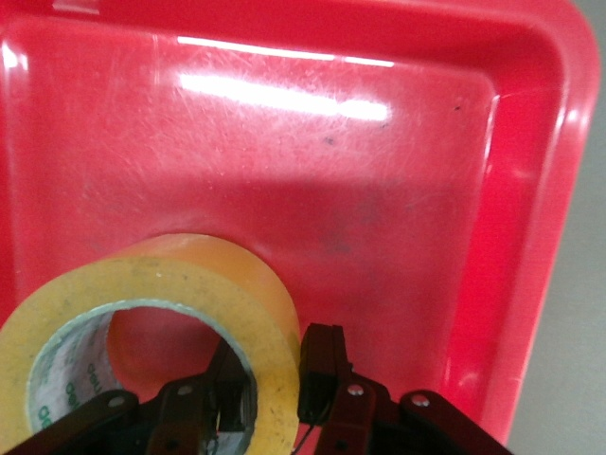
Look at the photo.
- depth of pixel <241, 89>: 0.159 m
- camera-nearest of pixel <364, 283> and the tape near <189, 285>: the tape near <189, 285>
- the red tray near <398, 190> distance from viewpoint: 0.170 m
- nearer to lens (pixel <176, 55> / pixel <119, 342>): pixel <176, 55>
